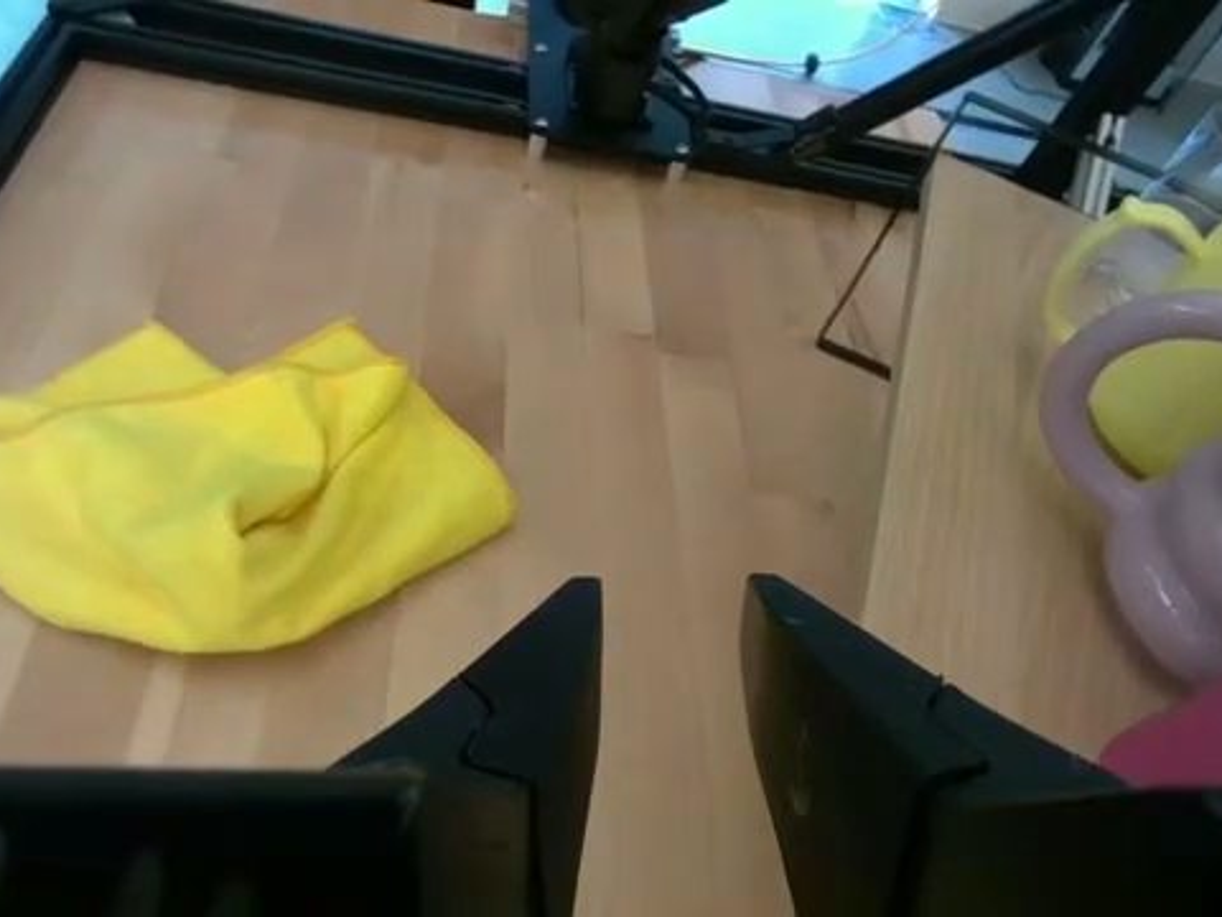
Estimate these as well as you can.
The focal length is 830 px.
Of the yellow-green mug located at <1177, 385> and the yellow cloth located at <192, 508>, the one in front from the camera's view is the yellow-green mug.
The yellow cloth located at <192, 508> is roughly 0.201 metres across.
